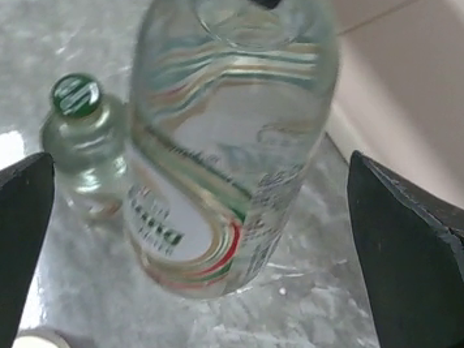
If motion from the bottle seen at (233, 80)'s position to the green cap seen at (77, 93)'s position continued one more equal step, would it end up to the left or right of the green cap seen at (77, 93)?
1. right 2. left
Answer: 2. left
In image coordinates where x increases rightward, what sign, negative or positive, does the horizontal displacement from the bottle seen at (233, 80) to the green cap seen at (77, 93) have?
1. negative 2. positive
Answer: 1. negative
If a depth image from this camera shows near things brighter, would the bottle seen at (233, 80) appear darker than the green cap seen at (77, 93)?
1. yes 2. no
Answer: 2. no
